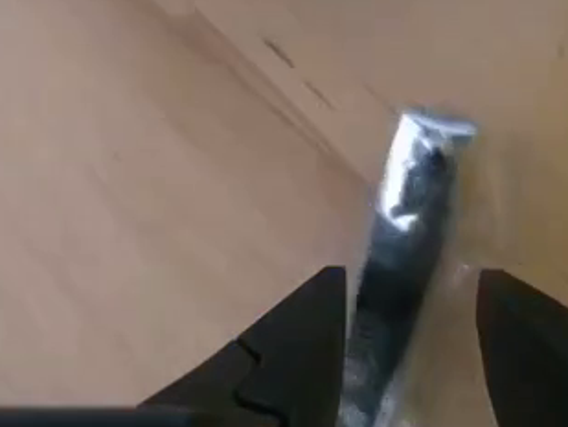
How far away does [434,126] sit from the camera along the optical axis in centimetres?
12.3

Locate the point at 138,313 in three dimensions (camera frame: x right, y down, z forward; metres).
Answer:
(-0.032, 0.022, 0.140)

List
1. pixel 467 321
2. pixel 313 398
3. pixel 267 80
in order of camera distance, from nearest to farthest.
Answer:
pixel 313 398 → pixel 467 321 → pixel 267 80

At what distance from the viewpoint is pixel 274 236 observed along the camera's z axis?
0.435 feet

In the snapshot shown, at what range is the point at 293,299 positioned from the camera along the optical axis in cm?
8.8

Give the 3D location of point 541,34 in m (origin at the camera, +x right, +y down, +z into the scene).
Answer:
(0.055, -0.038, 0.120)

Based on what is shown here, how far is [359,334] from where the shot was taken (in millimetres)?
122

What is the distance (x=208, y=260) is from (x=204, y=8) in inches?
2.37

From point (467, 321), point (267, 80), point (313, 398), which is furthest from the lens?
point (267, 80)

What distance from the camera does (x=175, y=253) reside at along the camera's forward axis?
13.9 centimetres

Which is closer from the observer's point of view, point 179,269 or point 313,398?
point 313,398

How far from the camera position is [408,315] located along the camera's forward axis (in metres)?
0.12

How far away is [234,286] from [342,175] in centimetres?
3.4

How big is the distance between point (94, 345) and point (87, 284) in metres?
0.01

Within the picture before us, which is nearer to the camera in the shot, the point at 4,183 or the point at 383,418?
the point at 383,418

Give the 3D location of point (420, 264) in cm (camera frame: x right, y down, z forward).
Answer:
(2.8, 1.0, 12.0)

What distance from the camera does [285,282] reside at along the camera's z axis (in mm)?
130

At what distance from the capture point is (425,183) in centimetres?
12.2

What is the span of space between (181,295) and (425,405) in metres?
0.06

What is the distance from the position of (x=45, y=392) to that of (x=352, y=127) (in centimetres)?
9.1

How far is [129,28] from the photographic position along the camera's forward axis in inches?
5.94

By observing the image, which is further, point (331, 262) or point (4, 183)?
point (4, 183)

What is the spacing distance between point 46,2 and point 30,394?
0.314ft
